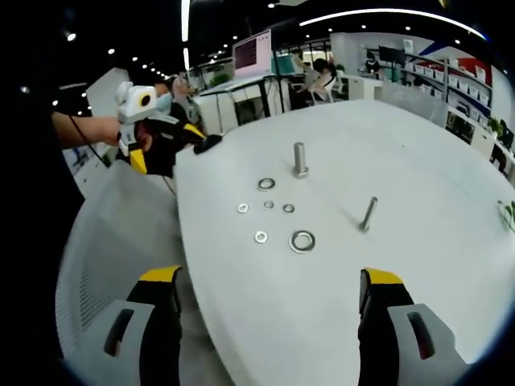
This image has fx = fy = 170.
1. Verify: width of the washer near (x=301, y=233) > 75 millimeters? (Y/N)
N
